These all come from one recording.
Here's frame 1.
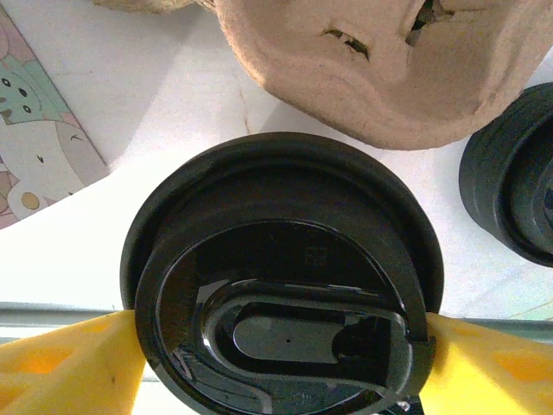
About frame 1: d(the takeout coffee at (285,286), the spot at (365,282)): 1.8 centimeters
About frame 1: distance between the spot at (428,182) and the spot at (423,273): 11.7 centimeters
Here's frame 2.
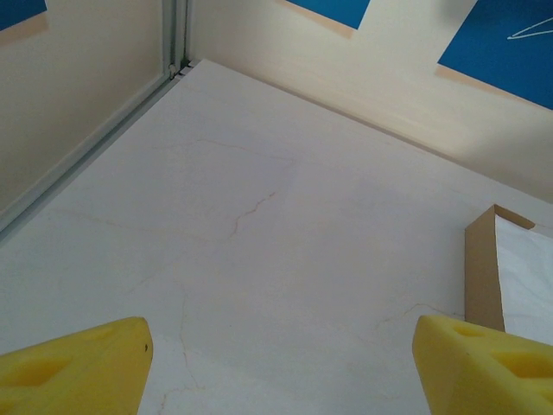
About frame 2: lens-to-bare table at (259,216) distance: 39.6 centimeters
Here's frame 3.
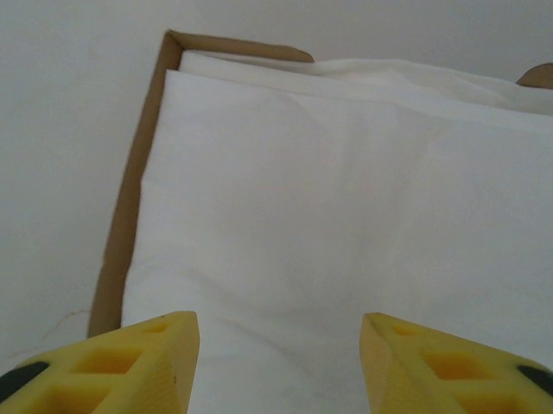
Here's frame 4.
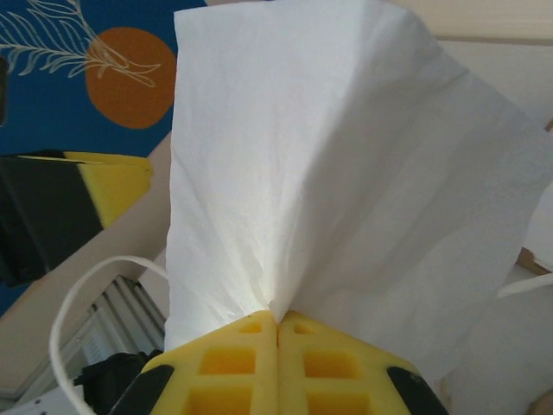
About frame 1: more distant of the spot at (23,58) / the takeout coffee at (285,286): the spot at (23,58)
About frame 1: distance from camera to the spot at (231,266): 7.7 centimeters
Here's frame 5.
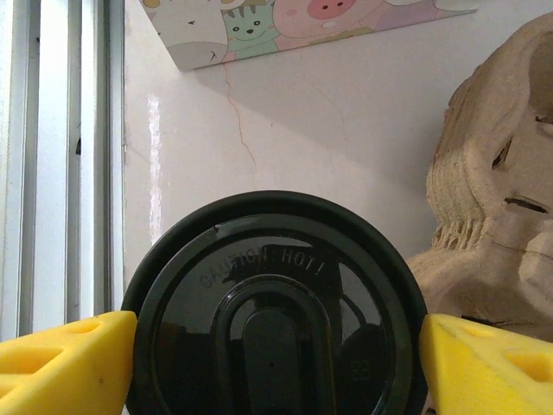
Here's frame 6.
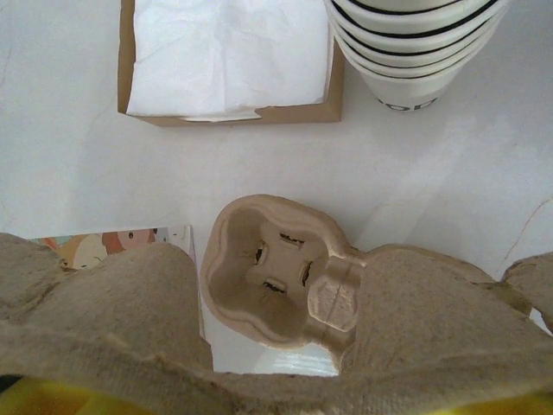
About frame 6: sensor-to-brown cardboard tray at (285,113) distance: 28.5 centimeters
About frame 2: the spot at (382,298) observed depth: 36.9 centimeters
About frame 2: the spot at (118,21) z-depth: 42.4 centimeters
